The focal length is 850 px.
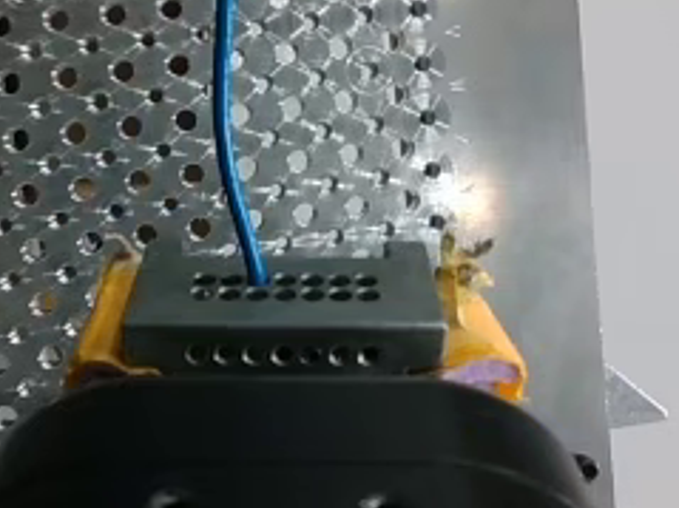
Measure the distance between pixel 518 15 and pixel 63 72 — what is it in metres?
0.168

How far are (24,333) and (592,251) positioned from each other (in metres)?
0.218

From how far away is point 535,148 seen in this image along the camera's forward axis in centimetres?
33.0

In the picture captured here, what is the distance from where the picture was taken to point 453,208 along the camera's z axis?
1.074 feet

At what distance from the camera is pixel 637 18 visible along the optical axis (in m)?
0.346

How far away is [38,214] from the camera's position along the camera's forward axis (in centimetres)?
30.0

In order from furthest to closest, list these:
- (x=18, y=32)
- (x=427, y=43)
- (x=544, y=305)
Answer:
1. (x=544, y=305)
2. (x=427, y=43)
3. (x=18, y=32)

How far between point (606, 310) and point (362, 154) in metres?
0.125

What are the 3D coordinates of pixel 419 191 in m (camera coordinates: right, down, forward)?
(0.030, -0.024, 0.324)

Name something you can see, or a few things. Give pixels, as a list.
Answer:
- blue cable (225, 100)
- connector (279, 302)

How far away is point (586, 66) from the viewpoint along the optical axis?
0.343m

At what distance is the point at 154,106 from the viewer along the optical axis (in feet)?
0.992

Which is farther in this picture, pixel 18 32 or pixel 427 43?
pixel 427 43

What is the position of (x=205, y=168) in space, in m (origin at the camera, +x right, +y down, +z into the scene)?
(-0.049, -0.031, 0.308)

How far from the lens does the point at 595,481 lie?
1.149 ft

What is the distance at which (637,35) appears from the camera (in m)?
0.347

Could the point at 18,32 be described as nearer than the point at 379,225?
Yes

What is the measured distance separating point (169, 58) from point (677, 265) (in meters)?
0.224
